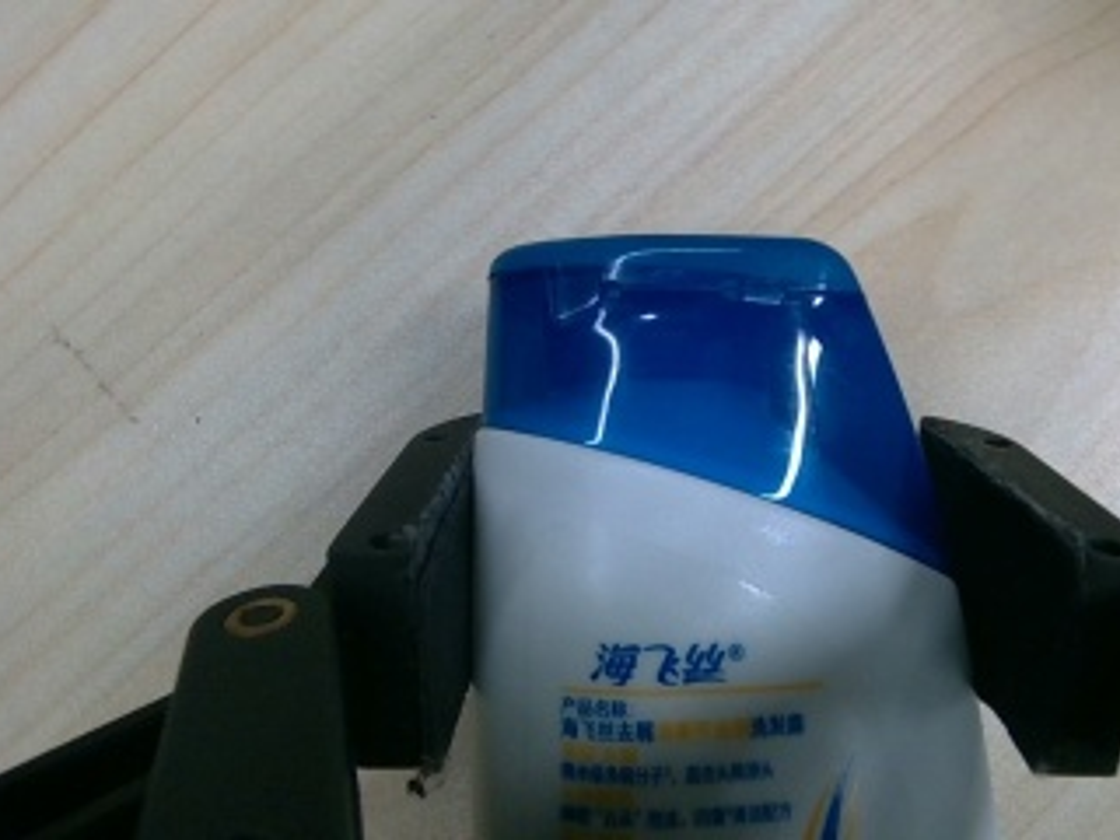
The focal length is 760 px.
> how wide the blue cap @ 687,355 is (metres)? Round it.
~0.02 metres
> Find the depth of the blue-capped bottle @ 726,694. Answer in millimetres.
~62 millimetres
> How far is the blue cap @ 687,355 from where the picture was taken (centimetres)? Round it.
~7 centimetres
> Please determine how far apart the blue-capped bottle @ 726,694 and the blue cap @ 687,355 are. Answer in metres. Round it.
~0.03 metres
